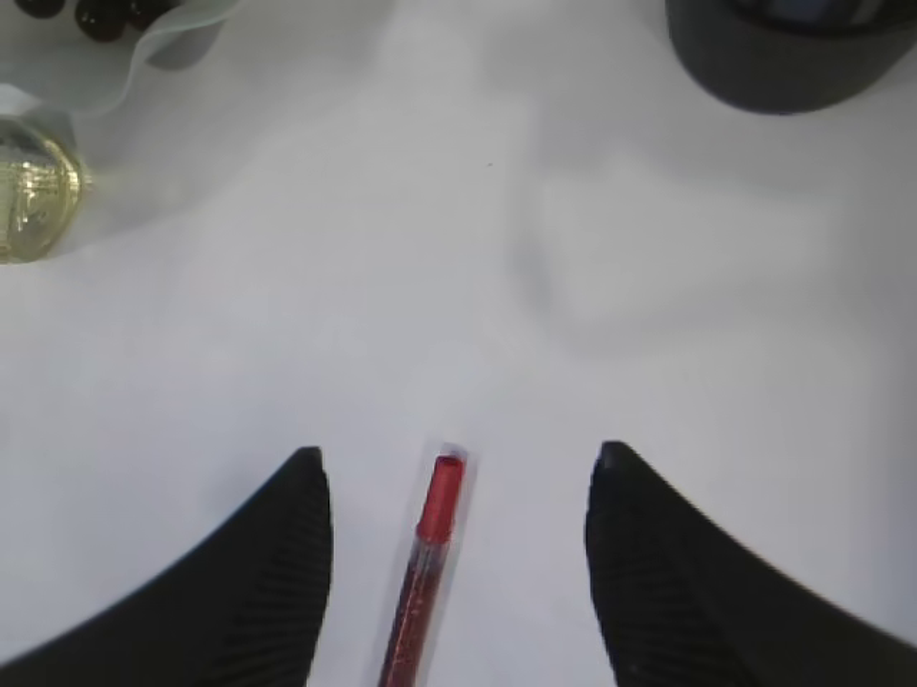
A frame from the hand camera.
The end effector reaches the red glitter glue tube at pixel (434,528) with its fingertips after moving 6 mm left, 119 mm down and 120 mm forward.
